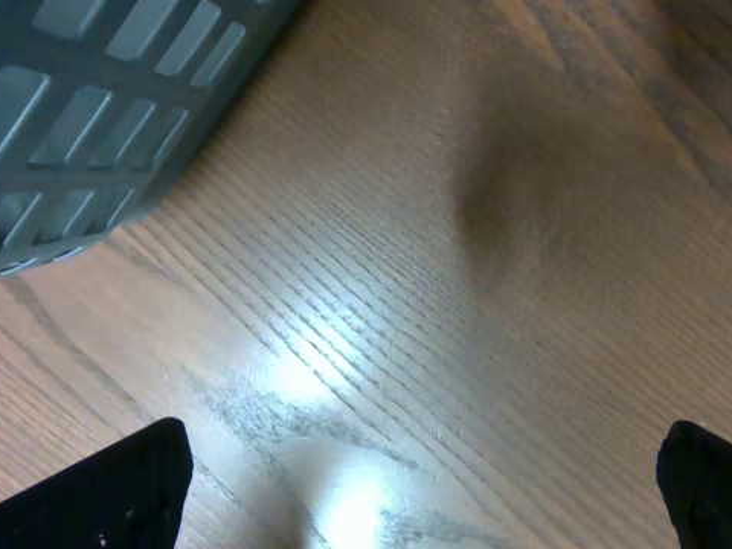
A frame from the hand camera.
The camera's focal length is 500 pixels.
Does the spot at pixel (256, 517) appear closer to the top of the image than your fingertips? No.
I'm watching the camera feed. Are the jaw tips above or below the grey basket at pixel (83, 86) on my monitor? Below.
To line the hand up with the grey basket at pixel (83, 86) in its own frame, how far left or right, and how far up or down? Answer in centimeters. Left by 8.5 cm, then up by 6.1 cm.
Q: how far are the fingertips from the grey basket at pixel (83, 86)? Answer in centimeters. 12.2 cm.
